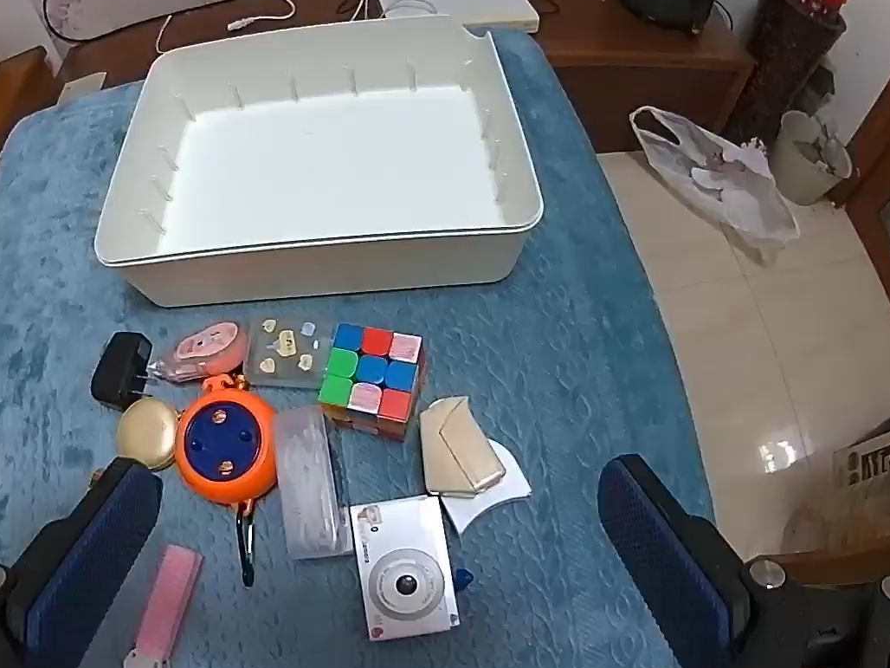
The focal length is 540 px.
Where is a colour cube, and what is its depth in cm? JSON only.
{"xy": [377, 369], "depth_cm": 31.9}
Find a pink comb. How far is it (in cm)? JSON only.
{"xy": [170, 596], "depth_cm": 29.3}
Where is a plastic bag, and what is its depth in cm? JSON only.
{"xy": [727, 181], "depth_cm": 115.7}
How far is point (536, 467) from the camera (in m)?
0.335
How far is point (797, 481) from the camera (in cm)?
88.8
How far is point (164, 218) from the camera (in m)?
0.450
